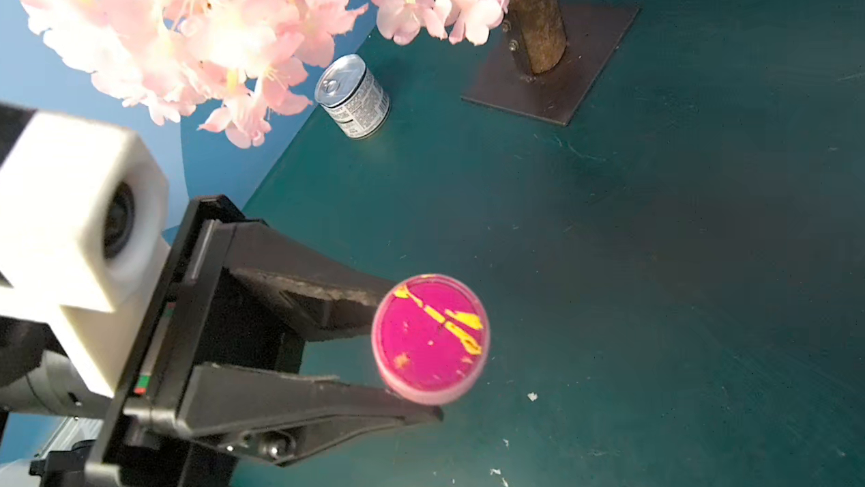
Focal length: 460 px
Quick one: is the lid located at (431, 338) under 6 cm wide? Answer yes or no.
yes
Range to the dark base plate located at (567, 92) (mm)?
about 468 mm
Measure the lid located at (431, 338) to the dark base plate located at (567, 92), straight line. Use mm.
about 413 mm
